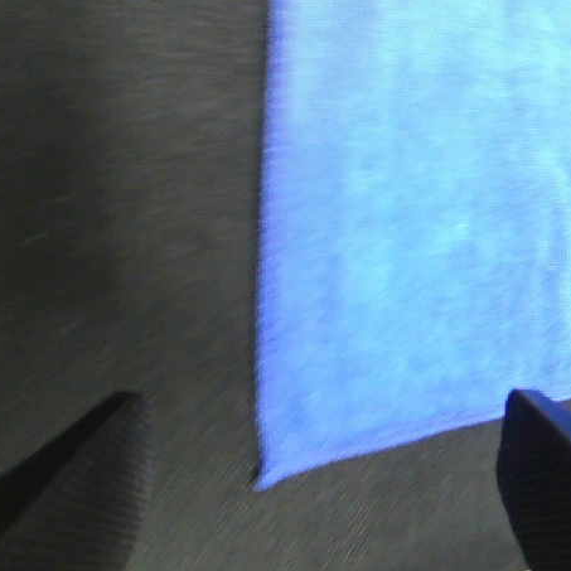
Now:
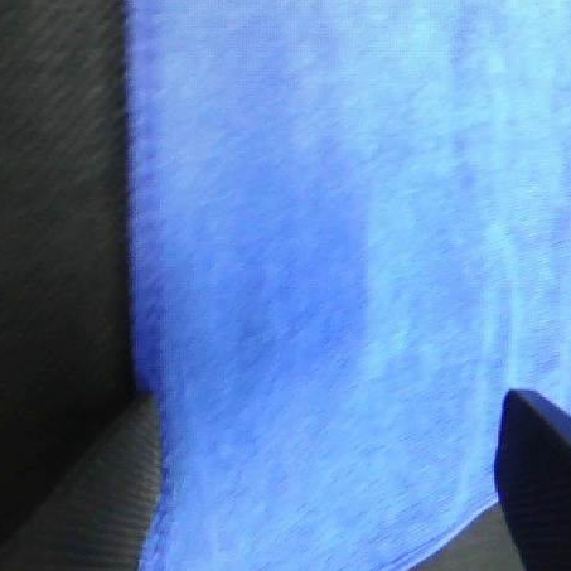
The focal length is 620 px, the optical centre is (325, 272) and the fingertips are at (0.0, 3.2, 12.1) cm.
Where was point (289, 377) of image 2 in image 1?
[370, 228]
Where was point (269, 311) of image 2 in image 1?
[355, 175]
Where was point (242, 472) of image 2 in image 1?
[334, 287]
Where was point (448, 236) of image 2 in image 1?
[503, 152]
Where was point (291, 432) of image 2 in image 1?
[372, 272]
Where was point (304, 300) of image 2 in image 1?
[382, 175]
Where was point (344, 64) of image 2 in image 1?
[414, 7]
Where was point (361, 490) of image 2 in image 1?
[427, 343]
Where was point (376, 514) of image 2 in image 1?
[439, 368]
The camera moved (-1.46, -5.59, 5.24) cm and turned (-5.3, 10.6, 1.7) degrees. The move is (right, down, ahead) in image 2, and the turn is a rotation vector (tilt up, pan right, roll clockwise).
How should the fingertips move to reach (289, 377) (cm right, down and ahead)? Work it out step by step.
In image 1: (370, 228)
Lens distortion: small
Corrected for the turn = (370, 228) rotated by (5.3, -10.6, -1.7) degrees = (253, 170)
Disparity in y = 170 - 377 = -207 px
Pixels from centre = 170 - 272 = -102 px
Depth = (focal length × move down - pixels from centre × move ahead) / disparity = (620 × (-5.59) - (-102) × 5.24) / (-207) = (-3465.8 - (-534.48)) / (-207) = -2931.32 / (-207) = 14.2 cm
Right of the camera = (x - centre x) × depth / focal length = (289 - 325) × 14.2 / 620 = -0.8 cm
Down from the camera = (y - centre y) × depth / focal length = (377 - 272) × 14.2 / 620 = 2.4 cm
From the fingertips = (right, down, depth) - fingertips = (-0.8, 2.4, 14.2) - (0.0, 3.2, 12.1) = (-0.8, -0.8, 2.1) cm
Between the fingers? no
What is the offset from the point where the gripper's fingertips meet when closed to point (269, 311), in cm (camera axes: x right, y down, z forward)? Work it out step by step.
In image 1: (355, 175)
Lens distortion: small
Corrected for the turn = (355, 175) rotated by (5.3, -10.6, -1.7) degrees = (235, 115)
Disparity in y = 115 - 311 = -196 px
Pixels from centre = 115 - 272 = -157 px
Depth = (focal length × move down - pixels from centre × move ahead) / disparity = (620 × (-5.59) - (-157) × 5.24) / (-196) = (-3465.8 - (-822.68)) / (-196) = -2643.12 / (-196) = 13.5 cm
Right of the camera = (x - centre x) × depth / focal length = (269 - 325) × 13.5 / 620 = -1.2 cm
Down from the camera = (y - centre y) × depth / focal length = (311 - 272) × 13.5 / 620 = 0.8 cm
From the fingertips = (right, down, depth) - fingertips = (-1.2, 0.8, 13.5) - (0.0, 3.2, 12.1) = (-1.2, -2.4, 1.4) cm
Between the fingers? no
